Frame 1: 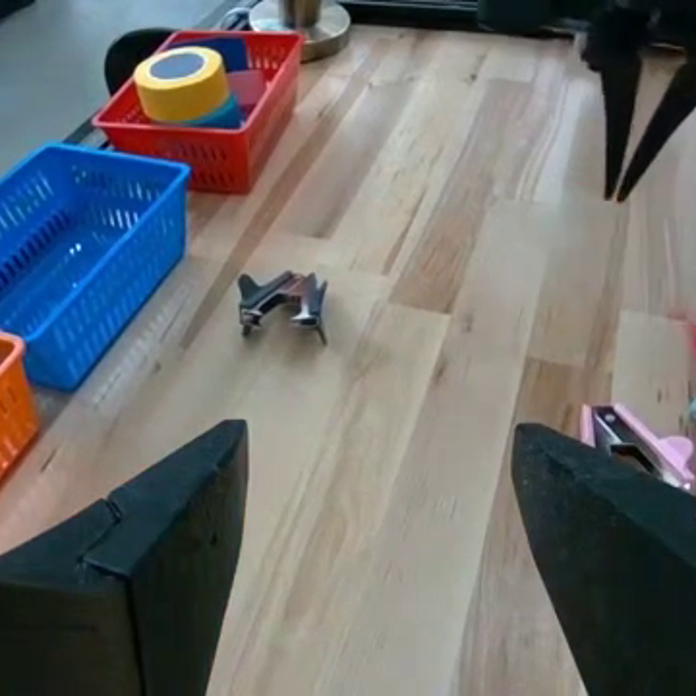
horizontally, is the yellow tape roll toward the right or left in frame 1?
left

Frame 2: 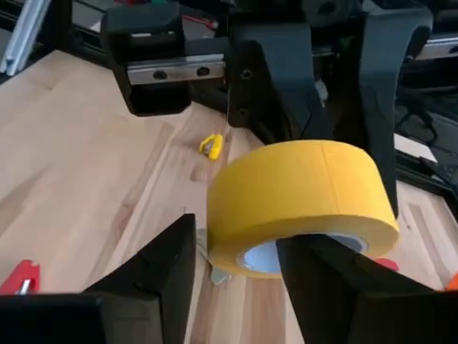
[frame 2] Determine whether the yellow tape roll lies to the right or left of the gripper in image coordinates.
right

